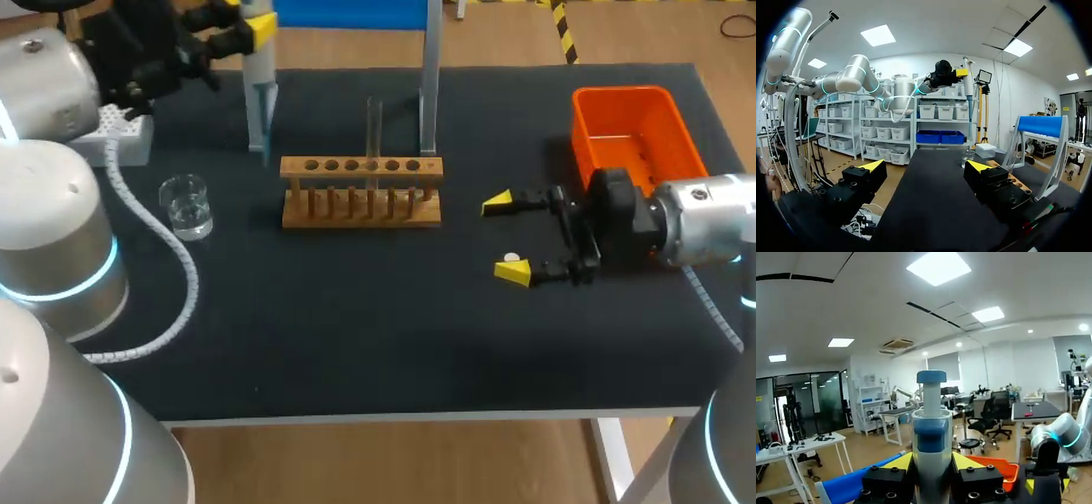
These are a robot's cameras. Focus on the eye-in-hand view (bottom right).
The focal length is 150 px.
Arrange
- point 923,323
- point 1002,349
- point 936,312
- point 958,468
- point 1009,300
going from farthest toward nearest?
point 1002,349 > point 923,323 > point 936,312 > point 1009,300 > point 958,468

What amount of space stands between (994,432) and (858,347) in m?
4.193

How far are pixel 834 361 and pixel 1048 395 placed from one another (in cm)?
735.8

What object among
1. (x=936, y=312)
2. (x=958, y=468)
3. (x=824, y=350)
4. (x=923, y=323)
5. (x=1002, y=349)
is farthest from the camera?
(x=1002, y=349)

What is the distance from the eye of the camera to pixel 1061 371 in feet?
11.169

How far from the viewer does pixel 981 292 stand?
2.062 m

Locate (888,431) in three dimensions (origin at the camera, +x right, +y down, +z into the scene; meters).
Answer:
(-1.083, 1.572, 4.298)

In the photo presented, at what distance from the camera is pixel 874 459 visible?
8.118 feet

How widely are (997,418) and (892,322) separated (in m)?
2.892

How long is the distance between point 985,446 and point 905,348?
4002 mm

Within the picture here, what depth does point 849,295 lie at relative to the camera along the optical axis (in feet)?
5.834

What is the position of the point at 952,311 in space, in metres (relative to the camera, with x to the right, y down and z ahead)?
(0.538, -1.318, 2.783)

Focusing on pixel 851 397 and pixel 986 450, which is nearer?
pixel 986 450

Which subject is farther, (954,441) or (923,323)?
(923,323)

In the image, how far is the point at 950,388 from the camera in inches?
232.41

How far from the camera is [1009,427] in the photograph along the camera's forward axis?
327.3 centimetres

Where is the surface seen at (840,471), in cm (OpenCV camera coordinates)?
(-147.3, 152.2, 196.7)

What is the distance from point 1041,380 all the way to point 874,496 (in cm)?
530.5

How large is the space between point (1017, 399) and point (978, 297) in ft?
10.127

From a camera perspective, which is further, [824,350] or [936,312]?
[824,350]

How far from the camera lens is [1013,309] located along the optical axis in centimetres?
253.5

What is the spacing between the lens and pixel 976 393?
4444mm

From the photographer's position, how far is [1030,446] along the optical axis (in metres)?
1.674
